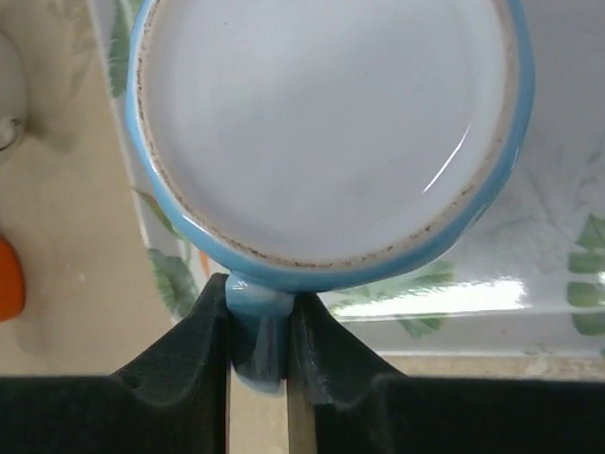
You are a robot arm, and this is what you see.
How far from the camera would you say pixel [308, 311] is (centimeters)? It's 11.0 centimeters away.
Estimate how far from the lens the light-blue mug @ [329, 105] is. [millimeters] Maybe 97 millimeters.
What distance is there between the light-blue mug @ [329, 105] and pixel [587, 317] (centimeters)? About 14.0 centimeters, straight-line.
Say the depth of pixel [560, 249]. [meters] Close to 0.191 meters.
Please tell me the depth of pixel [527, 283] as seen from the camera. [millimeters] Roughly 199 millimeters from the viewpoint.
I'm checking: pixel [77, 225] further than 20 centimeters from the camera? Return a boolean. true
